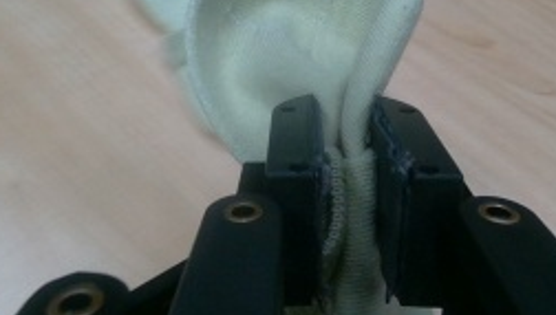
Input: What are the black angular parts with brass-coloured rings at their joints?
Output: Robot gripper fingers
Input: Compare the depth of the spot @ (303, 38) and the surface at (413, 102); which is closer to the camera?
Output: the spot @ (303, 38)
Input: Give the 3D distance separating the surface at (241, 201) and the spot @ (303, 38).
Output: 42 millimeters
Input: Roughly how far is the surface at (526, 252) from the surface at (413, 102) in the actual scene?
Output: 187 millimeters
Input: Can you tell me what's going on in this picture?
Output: A black two-fingered gripper has a fold of pale, knitted-looking fabric between its fingers, above a light wood-grain surface.
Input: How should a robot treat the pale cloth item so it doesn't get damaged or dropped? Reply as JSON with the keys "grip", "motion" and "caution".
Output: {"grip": "pinch a gathered fold firmly between both fingers", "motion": "lift slowly and smoothly", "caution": "avoid snagging or stretching the knit"}
